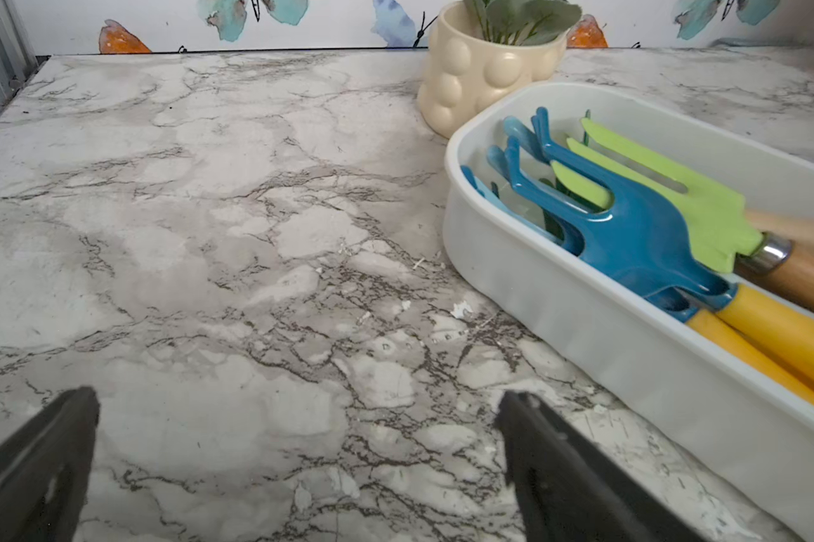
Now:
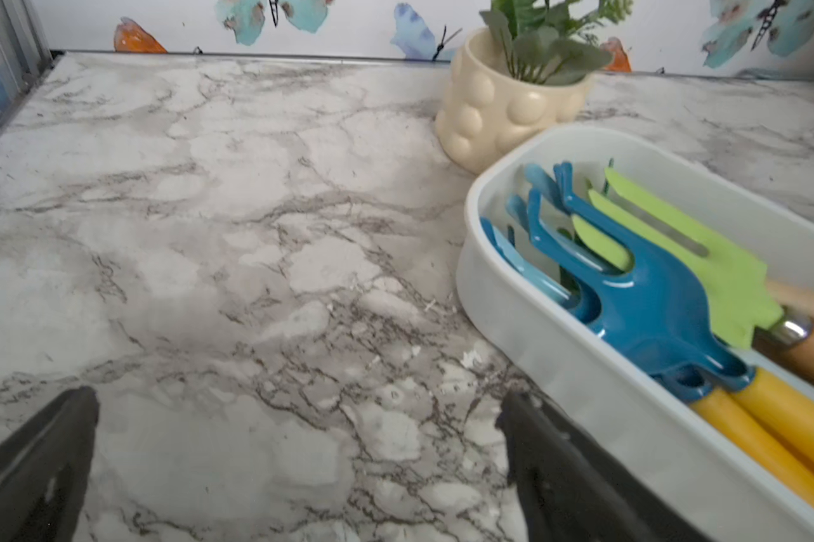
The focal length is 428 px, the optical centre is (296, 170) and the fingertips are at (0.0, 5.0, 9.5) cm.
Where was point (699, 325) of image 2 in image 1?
[681, 253]
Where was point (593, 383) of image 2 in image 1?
[581, 311]
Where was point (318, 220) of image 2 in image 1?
[304, 192]
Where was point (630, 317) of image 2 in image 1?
[613, 250]
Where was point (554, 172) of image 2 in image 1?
[532, 123]
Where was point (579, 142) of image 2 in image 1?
[556, 97]
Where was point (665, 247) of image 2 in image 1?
[645, 184]
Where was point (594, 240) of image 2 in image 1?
[575, 183]
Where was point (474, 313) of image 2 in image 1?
[462, 266]
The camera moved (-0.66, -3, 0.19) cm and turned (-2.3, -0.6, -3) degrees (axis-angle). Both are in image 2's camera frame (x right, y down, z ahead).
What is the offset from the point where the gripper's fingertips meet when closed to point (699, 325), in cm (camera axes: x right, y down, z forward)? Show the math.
Same point in image 1: (681, 253)
Lens distortion: small
Corrected for the turn = (681, 253) rotated by (2.3, 0.6, 3) degrees = (682, 256)
Parallax in y = 256 - 325 = -69 px
Pixels from centre = 256 - 170 = 86 px
Depth = (focal length × move down - pixels from centre × move ahead) / parallax = (428 × (-3) - 86 × 0.19) / (-69) = (-1284 - 16.34) / (-69) = -1300.34 / (-69) = 18.8 cm
Right of the camera ≈ 17.8 cm
Down from the camera ≈ 6.4 cm
From the fingertips = (right, down, depth) - fingertips = (17.8, 6.4, 18.8) - (0.0, 5.0, 9.5) = (17.8, 1.4, 9.3) cm
Between the fingers? no
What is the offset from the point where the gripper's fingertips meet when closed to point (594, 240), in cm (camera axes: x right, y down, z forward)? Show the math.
Same point in image 1: (575, 183)
Lens distortion: small
Corrected for the turn = (575, 183) rotated by (2.3, 0.6, 3) degrees = (580, 181)
Parallax in y = 181 - 240 = -59 px
Pixels from centre = 181 - 170 = 11 px
Depth = (focal length × move down - pixels from centre × move ahead) / parallax = (428 × (-3) - 11 × 0.19) / (-59) = (-1284 - 2.09) / (-59) = -1286.09 / (-59) = 21.8 cm
Right of the camera ≈ 15.2 cm
Down from the camera ≈ 3.3 cm
From the fingertips = (right, down, depth) - fingertips = (15.2, 3.3, 21.8) - (0.0, 5.0, 9.5) = (15.2, -1.7, 12.3) cm
Between the fingers? no
